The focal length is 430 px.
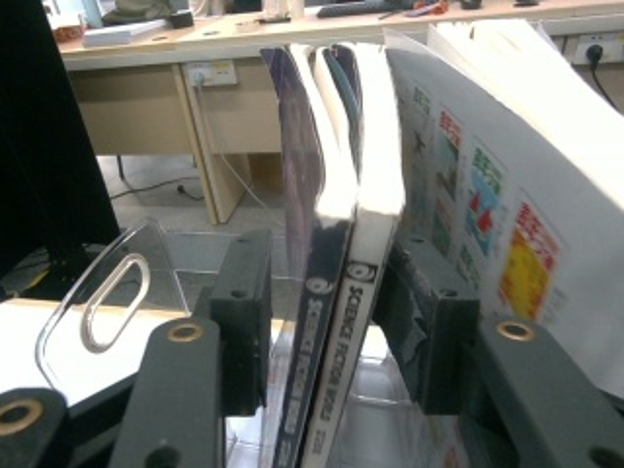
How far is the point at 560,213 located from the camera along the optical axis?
3.50 inches

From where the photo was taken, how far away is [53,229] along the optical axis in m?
1.39

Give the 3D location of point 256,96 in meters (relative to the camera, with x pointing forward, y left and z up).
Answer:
(1.463, 0.194, 0.477)

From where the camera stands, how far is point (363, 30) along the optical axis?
126.4 cm

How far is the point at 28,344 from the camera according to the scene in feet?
1.37

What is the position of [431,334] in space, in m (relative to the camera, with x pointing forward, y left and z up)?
(0.076, -0.021, -0.018)

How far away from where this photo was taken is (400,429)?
0.32m

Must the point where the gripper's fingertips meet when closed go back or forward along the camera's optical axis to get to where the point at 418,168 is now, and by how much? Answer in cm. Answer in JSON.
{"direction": "forward", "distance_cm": 7.8}

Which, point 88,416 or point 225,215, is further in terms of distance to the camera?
point 225,215

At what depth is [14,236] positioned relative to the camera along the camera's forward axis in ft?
4.64

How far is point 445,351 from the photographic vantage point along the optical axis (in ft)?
0.25

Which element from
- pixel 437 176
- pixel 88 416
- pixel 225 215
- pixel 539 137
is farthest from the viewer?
pixel 225 215

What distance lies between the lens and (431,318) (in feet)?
0.25

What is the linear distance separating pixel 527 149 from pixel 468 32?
109 mm

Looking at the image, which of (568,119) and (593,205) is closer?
(593,205)

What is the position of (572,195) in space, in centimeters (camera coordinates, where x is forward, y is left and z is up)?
(8.4, -5.0, 0.7)

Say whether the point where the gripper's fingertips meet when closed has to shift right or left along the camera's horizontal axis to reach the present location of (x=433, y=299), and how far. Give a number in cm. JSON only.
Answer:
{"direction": "right", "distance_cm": 1.8}

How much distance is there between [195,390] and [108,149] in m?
1.85

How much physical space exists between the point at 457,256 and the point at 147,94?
1590mm

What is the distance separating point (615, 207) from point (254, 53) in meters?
1.42

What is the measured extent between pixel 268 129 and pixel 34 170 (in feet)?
2.56

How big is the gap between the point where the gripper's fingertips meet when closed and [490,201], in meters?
0.05

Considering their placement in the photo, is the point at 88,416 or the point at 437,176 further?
the point at 437,176

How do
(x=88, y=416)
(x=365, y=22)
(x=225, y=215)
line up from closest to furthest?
(x=88, y=416) → (x=365, y=22) → (x=225, y=215)

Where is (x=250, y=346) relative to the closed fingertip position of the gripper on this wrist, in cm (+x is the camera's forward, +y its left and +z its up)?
(-3.8, 1.3, -1.3)

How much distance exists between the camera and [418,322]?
8.0cm

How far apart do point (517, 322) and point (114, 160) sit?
8.900ft
